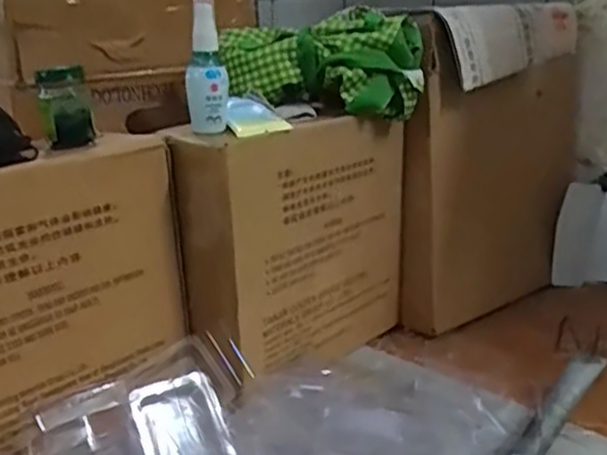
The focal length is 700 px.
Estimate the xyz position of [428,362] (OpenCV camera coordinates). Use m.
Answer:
(0.130, 0.141, 0.730)

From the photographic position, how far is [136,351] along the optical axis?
65.0 centimetres

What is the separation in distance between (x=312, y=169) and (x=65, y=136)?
0.239 meters

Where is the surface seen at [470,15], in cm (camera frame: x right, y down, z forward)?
(19.5, -24.6, 82.0)

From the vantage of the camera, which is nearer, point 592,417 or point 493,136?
point 592,417

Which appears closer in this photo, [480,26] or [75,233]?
[75,233]

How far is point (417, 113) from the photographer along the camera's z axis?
30.98 inches

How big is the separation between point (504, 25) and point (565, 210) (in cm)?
28.1

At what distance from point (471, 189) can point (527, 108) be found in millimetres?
136

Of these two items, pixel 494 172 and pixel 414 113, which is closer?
pixel 414 113

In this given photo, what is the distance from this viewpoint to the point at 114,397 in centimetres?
59.3

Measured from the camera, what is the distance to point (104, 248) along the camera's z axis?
1.991 feet

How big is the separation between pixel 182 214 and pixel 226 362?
14.8 centimetres

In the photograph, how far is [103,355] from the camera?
62.5 cm

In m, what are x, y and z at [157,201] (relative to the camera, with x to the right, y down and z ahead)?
(-0.134, -0.024, 0.638)

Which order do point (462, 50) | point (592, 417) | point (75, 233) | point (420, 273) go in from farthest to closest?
1. point (420, 273)
2. point (462, 50)
3. point (592, 417)
4. point (75, 233)

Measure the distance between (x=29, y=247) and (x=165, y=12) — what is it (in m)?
0.431

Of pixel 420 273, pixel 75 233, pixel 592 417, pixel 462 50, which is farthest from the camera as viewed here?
pixel 420 273

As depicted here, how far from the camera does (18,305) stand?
552mm

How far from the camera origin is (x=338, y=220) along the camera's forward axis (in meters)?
0.750

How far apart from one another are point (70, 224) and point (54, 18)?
32.2cm

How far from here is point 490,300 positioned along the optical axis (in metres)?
0.942

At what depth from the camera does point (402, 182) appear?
2.694 ft
